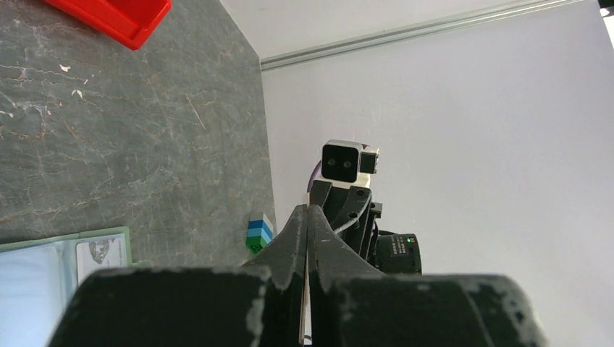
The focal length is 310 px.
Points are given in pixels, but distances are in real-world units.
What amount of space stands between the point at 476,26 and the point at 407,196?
0.50 metres

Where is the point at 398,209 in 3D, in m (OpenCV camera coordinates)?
(0.227, 0.090, 0.824)

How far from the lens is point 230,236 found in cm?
58.0

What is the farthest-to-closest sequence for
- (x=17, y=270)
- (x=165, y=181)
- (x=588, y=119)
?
(x=588, y=119)
(x=165, y=181)
(x=17, y=270)

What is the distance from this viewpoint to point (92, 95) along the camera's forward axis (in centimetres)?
32.4

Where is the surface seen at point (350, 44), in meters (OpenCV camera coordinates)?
(0.109, -0.378, 0.904)

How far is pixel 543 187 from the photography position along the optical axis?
76.5cm

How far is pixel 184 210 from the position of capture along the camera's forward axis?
0.45m

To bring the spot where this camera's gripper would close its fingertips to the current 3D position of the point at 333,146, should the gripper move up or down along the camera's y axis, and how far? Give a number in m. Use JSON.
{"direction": "up", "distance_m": 0.049}

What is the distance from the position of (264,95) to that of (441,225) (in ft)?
2.03

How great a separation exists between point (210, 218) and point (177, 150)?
129 mm

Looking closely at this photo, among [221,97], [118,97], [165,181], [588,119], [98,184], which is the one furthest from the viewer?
[588,119]

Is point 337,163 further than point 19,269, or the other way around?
point 337,163

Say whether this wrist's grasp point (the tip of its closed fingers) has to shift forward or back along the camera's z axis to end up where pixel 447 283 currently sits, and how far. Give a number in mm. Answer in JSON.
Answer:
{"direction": "back", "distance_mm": 117}

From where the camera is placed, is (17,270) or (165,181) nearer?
(17,270)

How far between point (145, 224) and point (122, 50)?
0.696 ft

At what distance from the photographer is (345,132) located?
88.1 centimetres

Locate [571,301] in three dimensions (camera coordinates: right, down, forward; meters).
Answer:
(0.607, 0.297, 0.727)

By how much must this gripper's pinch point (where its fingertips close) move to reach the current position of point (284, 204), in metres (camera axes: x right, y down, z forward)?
(-0.077, 0.064, 0.735)

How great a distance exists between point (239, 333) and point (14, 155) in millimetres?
314

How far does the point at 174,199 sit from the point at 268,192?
0.41 m

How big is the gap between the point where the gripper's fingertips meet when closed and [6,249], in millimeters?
235

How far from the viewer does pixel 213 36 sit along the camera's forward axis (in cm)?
63.7

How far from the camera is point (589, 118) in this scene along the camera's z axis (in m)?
0.77

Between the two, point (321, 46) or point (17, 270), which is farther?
point (321, 46)

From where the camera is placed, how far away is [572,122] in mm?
771

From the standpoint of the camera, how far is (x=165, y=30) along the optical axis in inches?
18.59
